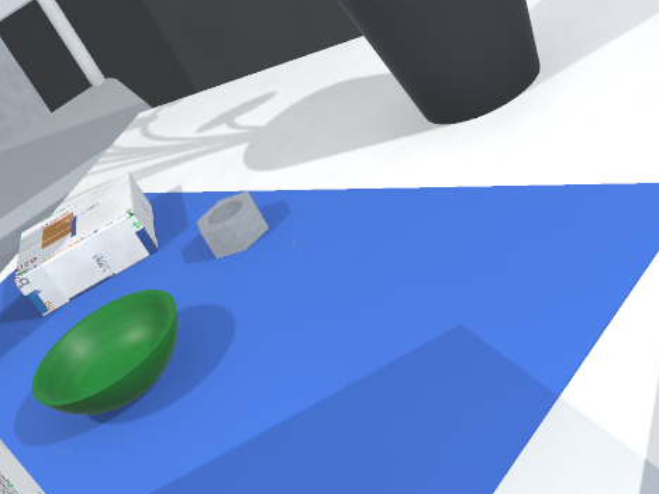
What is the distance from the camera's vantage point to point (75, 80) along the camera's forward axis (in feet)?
8.914

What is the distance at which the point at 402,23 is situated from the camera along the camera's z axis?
50.7 centimetres

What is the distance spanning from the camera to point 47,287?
586 millimetres

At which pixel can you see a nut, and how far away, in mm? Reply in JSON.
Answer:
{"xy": [233, 225], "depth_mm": 532}

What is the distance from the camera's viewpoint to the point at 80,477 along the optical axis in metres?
0.434

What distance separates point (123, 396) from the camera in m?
0.446

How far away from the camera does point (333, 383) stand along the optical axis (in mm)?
407

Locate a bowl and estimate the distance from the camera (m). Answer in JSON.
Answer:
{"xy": [109, 355], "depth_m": 0.501}

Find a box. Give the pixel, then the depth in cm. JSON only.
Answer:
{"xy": [85, 244], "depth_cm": 58.0}

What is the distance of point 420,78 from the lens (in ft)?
1.743

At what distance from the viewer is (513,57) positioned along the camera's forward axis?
52.7 cm
